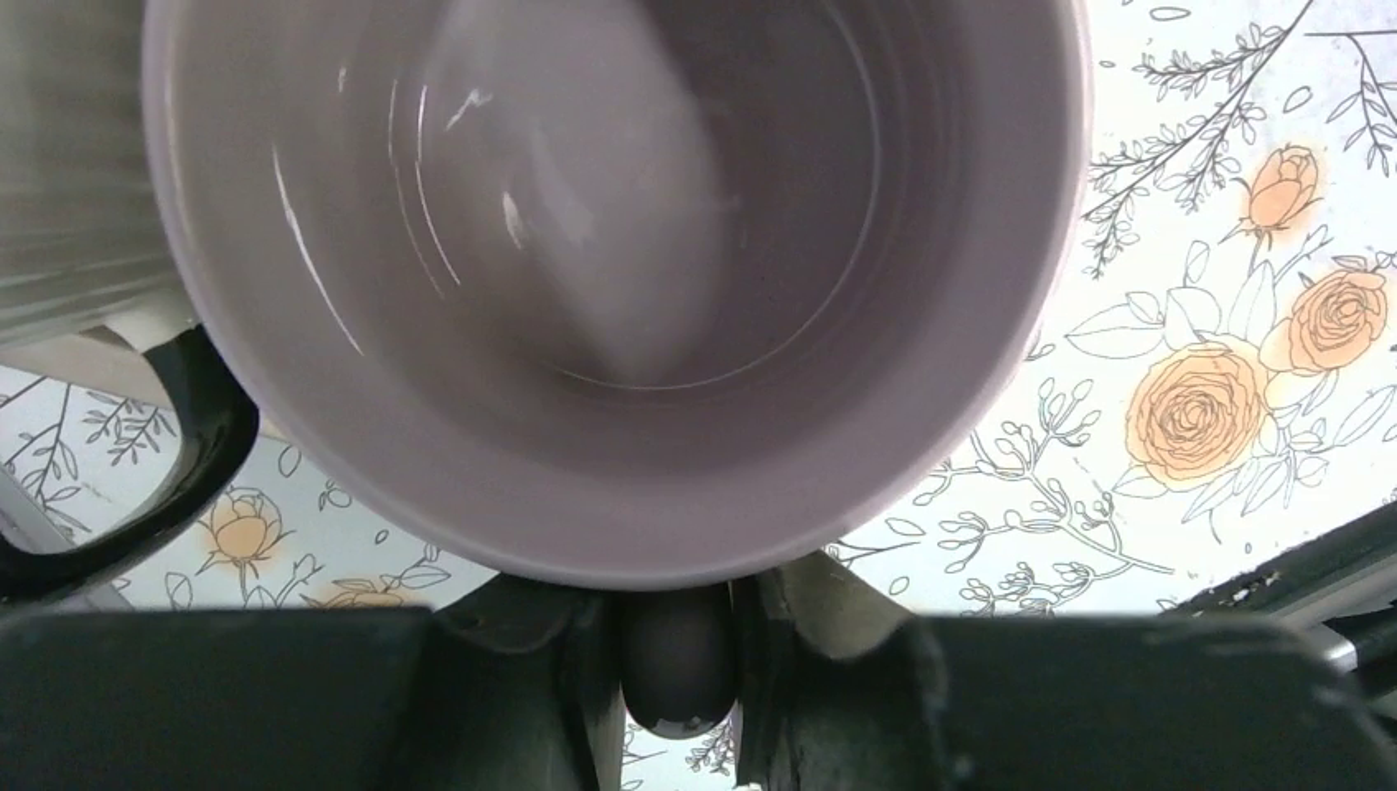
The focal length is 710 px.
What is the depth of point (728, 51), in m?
0.122
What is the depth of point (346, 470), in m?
0.077
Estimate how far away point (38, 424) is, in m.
0.155
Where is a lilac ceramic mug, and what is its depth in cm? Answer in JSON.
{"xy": [618, 251], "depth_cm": 12.7}
